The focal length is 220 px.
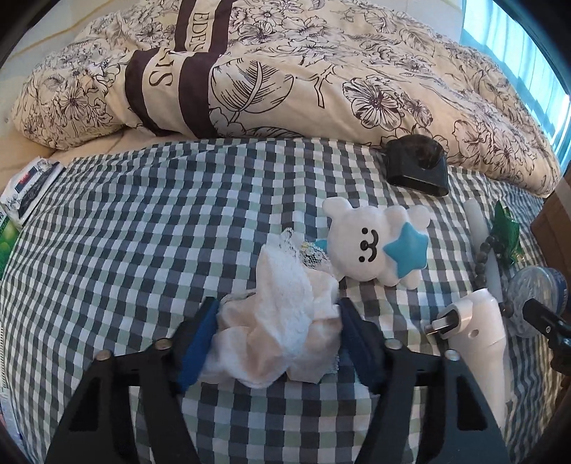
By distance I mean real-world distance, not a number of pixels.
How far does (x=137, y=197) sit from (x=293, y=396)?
20.4cm

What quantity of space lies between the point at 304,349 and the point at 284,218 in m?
0.100

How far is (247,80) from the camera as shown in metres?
0.179

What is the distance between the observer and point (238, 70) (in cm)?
18.0

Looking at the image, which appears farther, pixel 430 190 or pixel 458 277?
pixel 430 190

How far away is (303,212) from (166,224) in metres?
0.109

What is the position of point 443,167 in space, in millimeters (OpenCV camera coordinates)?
(173, -81, 171)

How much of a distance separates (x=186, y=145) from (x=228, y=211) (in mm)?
112

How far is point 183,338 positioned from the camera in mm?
75

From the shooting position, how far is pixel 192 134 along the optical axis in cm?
22.7

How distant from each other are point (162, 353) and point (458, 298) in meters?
0.192

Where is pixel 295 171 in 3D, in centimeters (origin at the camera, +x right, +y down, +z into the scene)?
(1.7, -6.7, 19.4)

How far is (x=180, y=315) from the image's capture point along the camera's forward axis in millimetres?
122

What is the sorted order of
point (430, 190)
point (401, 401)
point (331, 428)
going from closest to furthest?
point (401, 401), point (331, 428), point (430, 190)

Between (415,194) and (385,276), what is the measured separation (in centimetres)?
12.8

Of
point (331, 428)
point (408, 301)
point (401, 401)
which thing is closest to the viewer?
point (401, 401)

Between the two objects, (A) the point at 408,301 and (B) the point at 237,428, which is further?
(A) the point at 408,301

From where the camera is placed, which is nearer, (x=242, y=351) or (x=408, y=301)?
(x=242, y=351)

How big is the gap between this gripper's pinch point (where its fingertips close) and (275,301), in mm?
44

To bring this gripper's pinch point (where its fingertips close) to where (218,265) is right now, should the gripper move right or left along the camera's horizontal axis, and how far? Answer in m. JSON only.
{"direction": "left", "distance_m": 0.039}

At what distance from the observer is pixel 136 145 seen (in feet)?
0.821

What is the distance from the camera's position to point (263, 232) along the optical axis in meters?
0.158

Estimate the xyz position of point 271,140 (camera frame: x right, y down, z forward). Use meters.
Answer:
(-0.006, -0.108, 0.208)

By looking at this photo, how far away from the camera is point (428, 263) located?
0.468ft

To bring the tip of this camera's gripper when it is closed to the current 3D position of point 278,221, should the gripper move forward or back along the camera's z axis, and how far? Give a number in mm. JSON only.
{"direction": "forward", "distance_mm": 33}

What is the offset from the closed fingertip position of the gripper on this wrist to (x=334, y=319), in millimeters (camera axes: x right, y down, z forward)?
(27, 1, -33)

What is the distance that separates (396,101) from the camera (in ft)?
0.600
